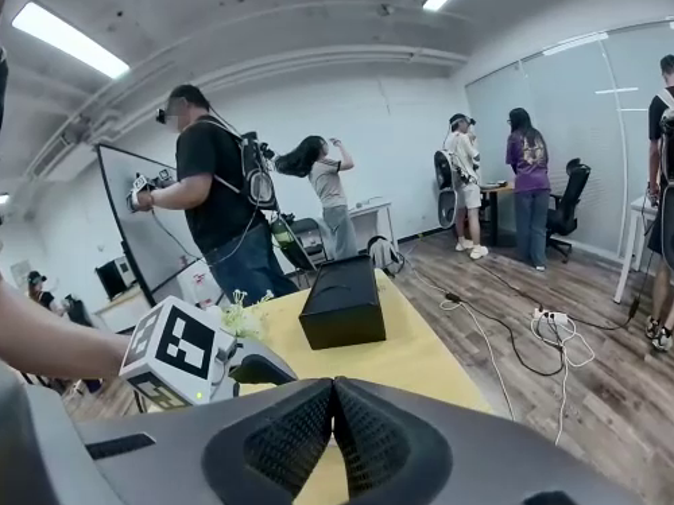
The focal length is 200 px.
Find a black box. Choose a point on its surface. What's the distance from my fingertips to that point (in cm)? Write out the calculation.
Where the fingertips would meet: at (321, 373), depth ≈ 10.7 cm
Black box: at (343, 314), depth ≈ 34.4 cm
Ahead = object depth − fingertip depth = 34.4 − 10.7 = 23.7 cm
Right of the fingertips ≈ 2.3 cm
Down from the fingertips ≈ 1.0 cm
Straight-line distance = √(ahead² + right² + down²) = √(23.7² + 2.3² + 1.0²) = 23.8 cm
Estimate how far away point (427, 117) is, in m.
2.874
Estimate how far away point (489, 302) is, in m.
1.481
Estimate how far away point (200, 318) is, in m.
0.174
